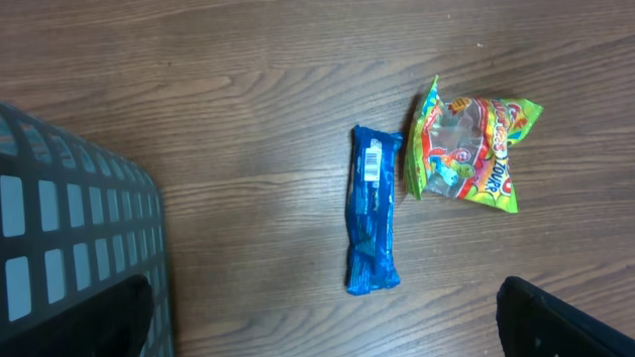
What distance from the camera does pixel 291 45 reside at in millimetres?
401

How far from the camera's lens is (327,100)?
39.8cm

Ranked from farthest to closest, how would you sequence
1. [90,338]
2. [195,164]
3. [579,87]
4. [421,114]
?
1. [579,87]
2. [195,164]
3. [421,114]
4. [90,338]

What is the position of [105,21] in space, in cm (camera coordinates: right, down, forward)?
(-25.4, -18.8, 39.2)

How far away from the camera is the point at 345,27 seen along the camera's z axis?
405 mm

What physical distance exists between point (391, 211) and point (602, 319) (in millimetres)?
302

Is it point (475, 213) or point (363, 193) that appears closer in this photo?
point (363, 193)

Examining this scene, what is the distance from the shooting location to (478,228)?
0.40 metres

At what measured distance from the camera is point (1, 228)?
140mm

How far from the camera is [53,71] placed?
0.39 m

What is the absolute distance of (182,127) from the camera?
388 millimetres

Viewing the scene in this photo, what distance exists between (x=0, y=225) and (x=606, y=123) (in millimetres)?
581

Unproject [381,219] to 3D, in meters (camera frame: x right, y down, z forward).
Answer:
(0.071, 0.045, 0.364)

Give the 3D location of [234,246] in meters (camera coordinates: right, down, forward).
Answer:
(-0.096, 0.080, 0.383)

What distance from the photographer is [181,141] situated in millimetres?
387

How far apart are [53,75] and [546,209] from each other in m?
0.62

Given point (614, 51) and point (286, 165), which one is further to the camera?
point (614, 51)

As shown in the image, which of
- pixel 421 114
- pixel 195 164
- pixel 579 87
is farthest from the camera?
pixel 579 87

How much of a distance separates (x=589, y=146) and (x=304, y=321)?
417 mm

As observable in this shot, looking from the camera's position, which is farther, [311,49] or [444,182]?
[311,49]

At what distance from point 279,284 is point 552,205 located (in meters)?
0.35

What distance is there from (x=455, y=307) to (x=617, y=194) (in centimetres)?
25.3

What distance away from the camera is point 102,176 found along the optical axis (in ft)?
0.77
